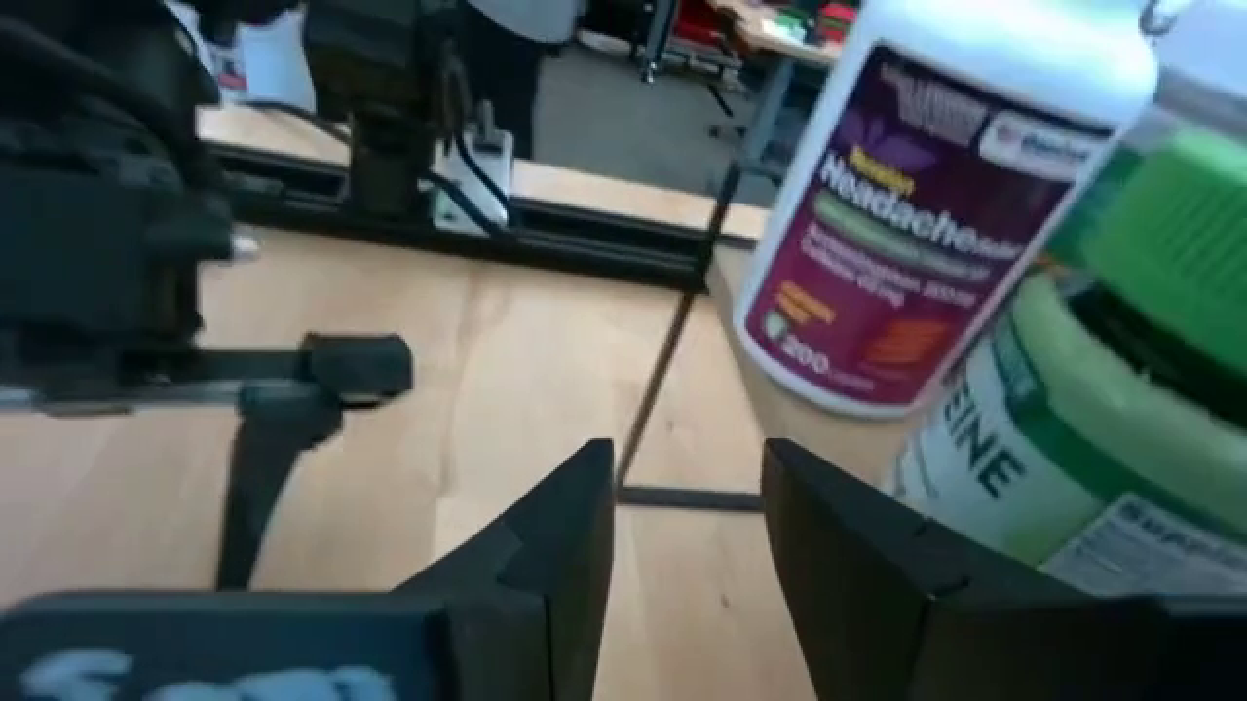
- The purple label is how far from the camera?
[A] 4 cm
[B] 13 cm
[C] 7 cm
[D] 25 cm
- [B]
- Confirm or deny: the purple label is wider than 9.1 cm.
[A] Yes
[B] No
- [B]
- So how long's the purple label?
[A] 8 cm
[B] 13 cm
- [A]
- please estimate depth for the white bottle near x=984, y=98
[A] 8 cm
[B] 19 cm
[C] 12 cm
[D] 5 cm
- [C]
